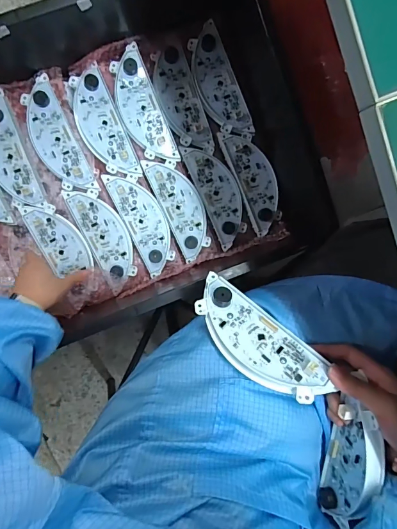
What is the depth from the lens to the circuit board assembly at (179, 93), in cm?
56.8
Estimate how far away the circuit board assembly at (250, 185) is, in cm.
58.8
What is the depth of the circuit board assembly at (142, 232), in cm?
57.5
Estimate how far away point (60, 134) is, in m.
0.55
